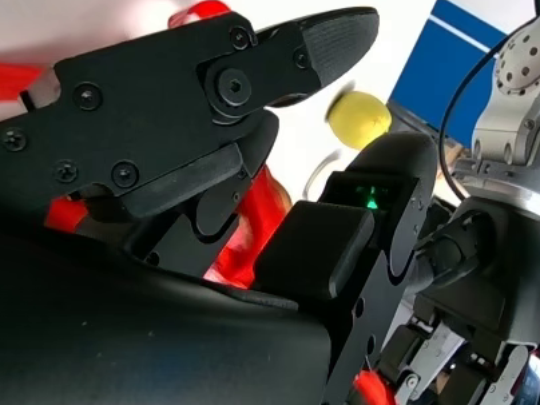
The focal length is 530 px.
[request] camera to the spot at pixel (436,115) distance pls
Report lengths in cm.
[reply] The camera is 119.5 cm from the spot at pixel (436,115).
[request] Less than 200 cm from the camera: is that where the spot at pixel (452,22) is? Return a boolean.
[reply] True
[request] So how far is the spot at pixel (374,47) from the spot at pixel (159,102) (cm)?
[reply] ~51.1 cm
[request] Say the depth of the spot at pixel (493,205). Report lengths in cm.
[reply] 30.6 cm from the camera.
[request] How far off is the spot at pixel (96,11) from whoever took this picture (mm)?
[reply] That's 220 mm.
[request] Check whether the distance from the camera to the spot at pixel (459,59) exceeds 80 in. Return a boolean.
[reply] False
